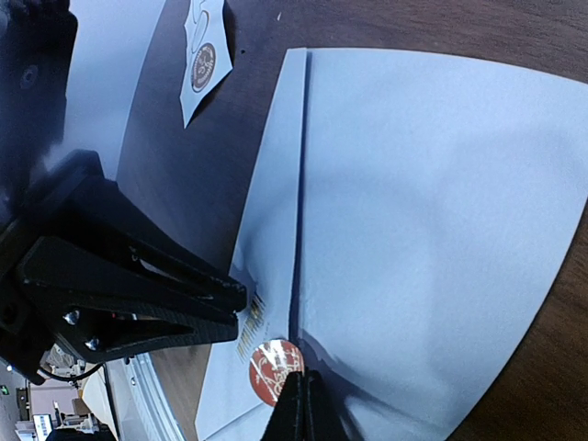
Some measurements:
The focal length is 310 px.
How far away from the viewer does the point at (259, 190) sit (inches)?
4.9
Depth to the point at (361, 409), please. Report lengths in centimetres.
8.0
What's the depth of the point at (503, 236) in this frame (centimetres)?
5.8
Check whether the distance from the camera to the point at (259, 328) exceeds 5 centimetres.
Yes.
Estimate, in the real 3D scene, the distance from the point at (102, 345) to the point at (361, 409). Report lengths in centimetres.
10.5
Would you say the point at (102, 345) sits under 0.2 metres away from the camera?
Yes.
